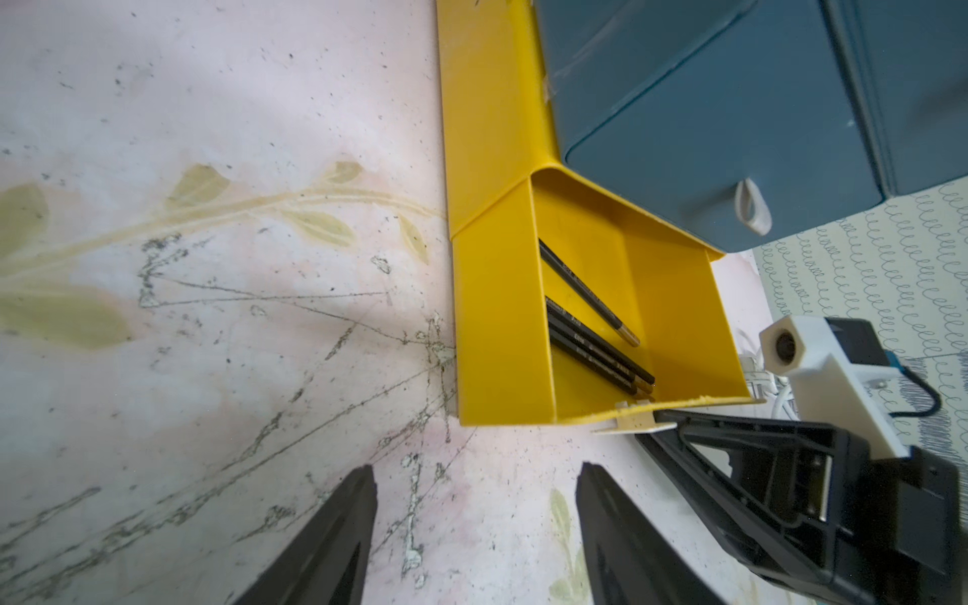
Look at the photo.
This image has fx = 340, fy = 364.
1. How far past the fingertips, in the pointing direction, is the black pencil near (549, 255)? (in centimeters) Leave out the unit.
14.8
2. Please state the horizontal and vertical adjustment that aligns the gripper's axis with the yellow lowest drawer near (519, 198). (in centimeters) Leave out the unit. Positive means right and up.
(1.7, 5.8)
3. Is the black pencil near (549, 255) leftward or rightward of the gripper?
right
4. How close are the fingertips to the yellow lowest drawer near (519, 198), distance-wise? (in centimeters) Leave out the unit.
9.9
